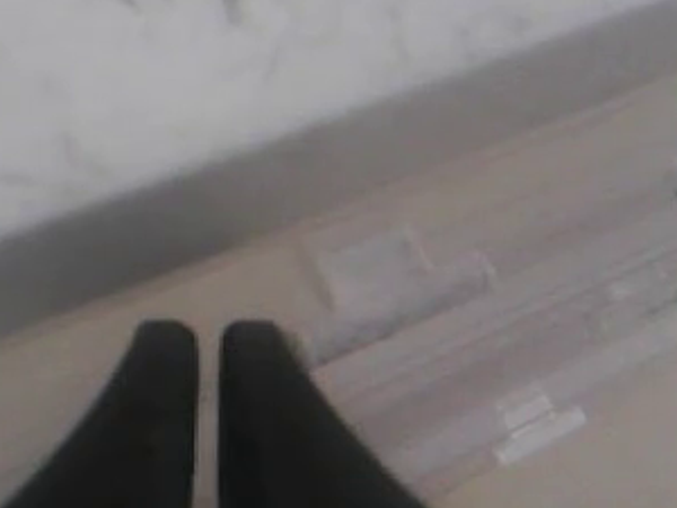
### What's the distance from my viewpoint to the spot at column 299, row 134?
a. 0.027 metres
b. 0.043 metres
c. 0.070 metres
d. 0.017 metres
c

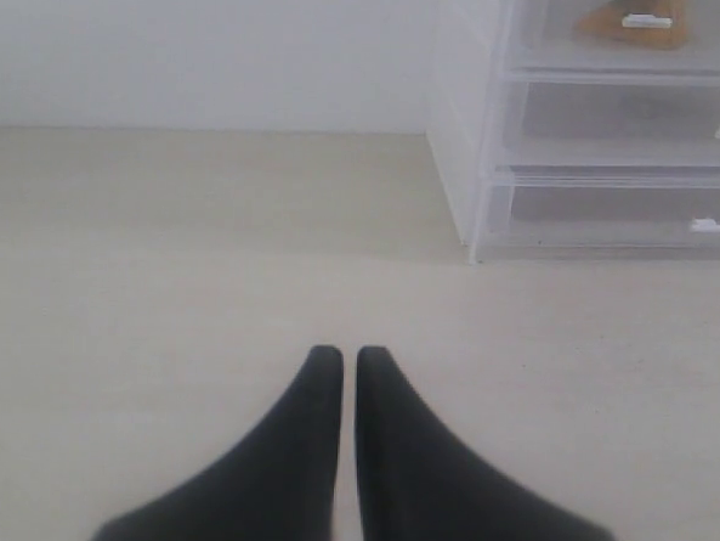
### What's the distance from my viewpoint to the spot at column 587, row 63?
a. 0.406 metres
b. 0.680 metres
a

